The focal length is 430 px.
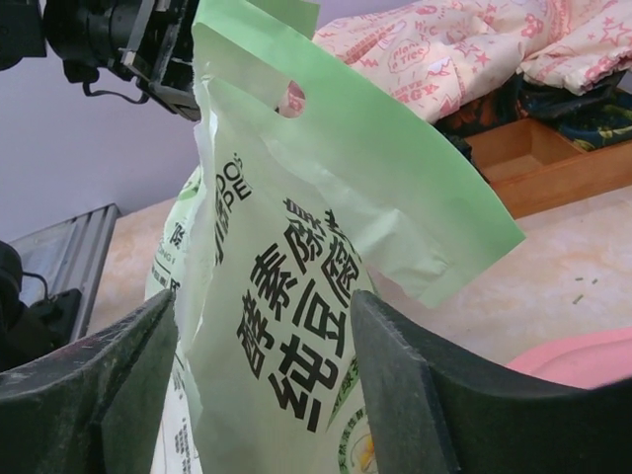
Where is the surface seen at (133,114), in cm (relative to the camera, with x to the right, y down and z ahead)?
(-27.5, -18.6, 62.3)

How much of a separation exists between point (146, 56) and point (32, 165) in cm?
47.4

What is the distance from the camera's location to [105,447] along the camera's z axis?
85 mm

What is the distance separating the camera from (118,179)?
2.210 ft

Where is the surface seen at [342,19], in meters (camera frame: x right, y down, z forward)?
(0.035, -0.299, 0.591)

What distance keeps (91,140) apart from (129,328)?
629 millimetres

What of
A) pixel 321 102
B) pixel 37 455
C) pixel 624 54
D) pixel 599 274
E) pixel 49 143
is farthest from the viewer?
pixel 49 143

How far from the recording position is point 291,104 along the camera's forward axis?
192 millimetres

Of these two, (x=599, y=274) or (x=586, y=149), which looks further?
(x=586, y=149)

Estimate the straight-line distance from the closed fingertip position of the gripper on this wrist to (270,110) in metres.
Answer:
0.085

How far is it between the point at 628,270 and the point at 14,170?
776 mm

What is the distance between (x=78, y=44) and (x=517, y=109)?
1.394ft

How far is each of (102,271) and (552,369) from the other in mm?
530

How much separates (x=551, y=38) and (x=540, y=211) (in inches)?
9.11

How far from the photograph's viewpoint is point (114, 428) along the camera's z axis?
9.0cm

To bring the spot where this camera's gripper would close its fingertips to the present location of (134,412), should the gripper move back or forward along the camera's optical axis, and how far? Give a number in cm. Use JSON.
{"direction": "back", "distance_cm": 4.3}

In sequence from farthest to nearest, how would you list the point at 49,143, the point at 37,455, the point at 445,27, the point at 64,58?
the point at 49,143 → the point at 445,27 → the point at 64,58 → the point at 37,455

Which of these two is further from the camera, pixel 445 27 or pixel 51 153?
pixel 51 153

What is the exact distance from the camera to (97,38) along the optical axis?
0.992ft

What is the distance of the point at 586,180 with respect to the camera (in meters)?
0.415

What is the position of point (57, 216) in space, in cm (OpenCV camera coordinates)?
(-43.7, -3.4, 68.5)

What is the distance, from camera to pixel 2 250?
0.395 metres

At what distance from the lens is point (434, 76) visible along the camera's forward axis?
42.3 cm

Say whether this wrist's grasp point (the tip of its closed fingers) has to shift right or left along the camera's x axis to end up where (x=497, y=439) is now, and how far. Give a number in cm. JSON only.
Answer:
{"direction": "right", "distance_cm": 4.3}

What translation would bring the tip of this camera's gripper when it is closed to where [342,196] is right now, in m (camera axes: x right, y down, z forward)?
(0.028, -0.039, 0.040)

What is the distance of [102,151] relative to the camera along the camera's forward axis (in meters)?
0.642

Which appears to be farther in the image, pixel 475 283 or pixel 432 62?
pixel 432 62
